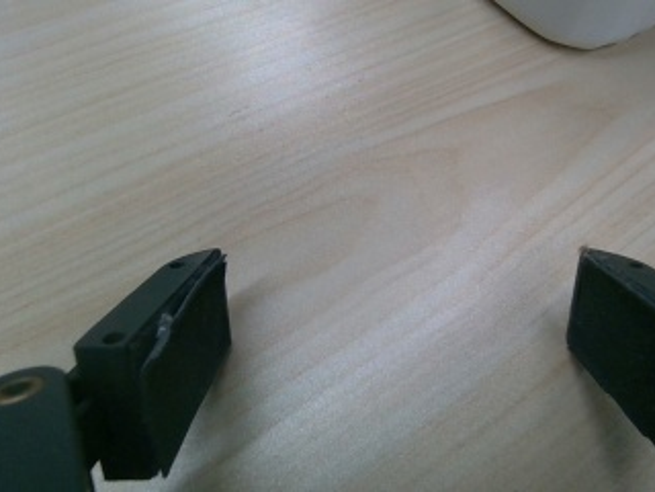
- depth reading for the spot at pixel (525,394): 3.7 inches
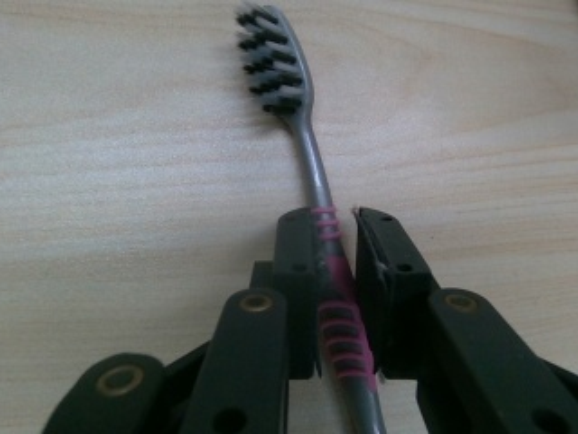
- depth reading for the table @ (58,181): 4.1 inches
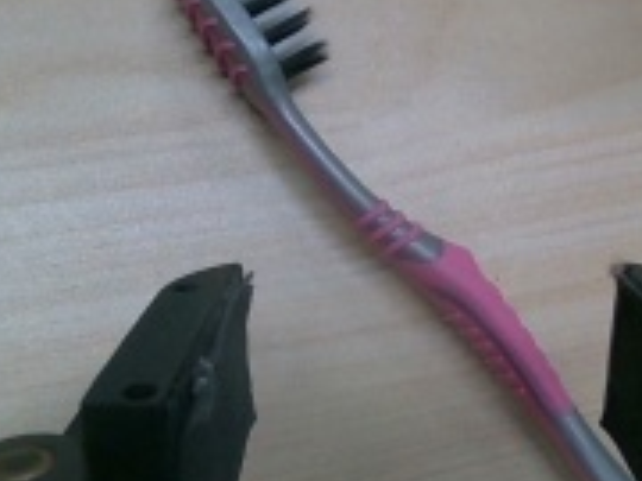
- depth reading for the spot at pixel (148,361): 3.0 inches
